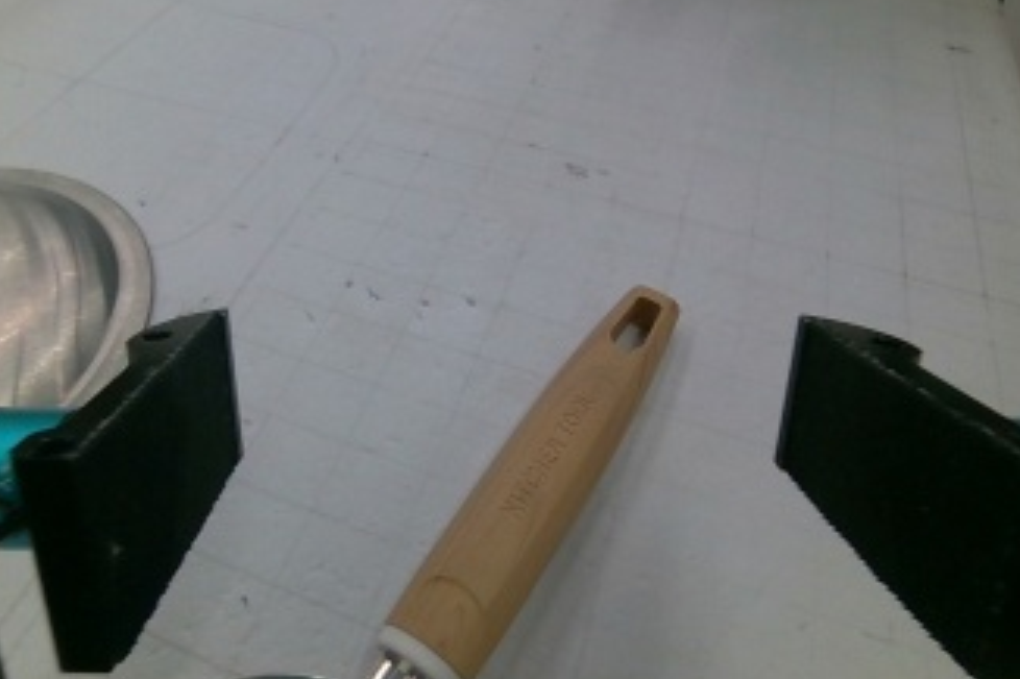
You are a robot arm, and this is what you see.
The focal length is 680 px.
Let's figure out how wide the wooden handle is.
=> approximately 0.9 in
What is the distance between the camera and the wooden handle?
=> approximately 5.5 in
